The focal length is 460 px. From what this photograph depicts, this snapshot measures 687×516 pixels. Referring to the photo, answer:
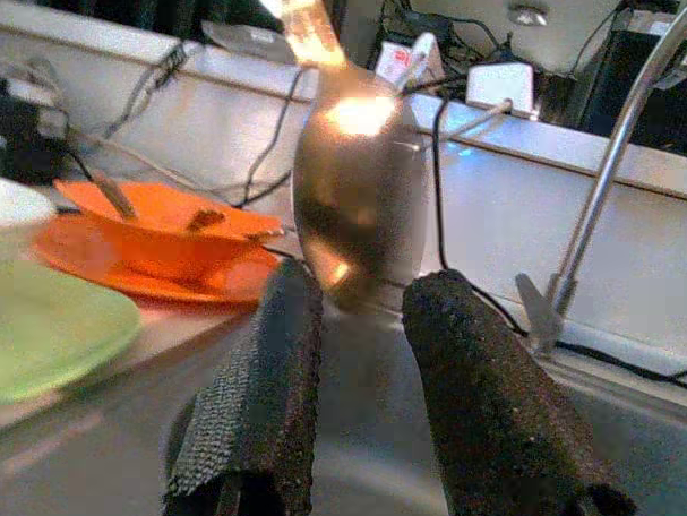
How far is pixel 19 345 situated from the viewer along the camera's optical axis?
23.6cm

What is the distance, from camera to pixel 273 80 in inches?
22.68

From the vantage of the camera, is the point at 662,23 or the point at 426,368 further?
the point at 662,23

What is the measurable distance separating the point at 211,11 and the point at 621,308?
0.666 m

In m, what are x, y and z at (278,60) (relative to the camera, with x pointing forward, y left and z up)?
(0.557, 0.080, 0.246)

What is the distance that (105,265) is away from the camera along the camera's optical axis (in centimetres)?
39.0

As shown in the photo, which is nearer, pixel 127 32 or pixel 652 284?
pixel 652 284

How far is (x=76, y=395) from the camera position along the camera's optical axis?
0.721ft

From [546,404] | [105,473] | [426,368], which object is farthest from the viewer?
[105,473]

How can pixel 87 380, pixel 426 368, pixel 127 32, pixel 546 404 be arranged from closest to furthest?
pixel 546 404 < pixel 426 368 < pixel 87 380 < pixel 127 32

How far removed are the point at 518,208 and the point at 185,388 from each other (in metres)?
0.421

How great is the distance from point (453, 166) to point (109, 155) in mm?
491

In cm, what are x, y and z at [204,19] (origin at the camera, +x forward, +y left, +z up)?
(64.9, 20.3, 34.7)

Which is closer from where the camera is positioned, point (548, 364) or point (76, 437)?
point (76, 437)

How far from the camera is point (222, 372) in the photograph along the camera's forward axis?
6.8 cm

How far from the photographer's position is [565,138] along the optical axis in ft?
1.597

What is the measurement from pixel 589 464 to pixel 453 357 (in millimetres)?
25

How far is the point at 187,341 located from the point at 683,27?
18.10 inches

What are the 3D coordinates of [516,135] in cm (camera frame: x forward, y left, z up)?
(50.2, -19.3, 13.7)

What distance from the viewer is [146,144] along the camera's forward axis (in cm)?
64.8

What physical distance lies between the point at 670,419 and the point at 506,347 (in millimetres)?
464

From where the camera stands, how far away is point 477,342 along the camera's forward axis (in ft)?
0.247

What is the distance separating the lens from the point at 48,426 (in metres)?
0.195
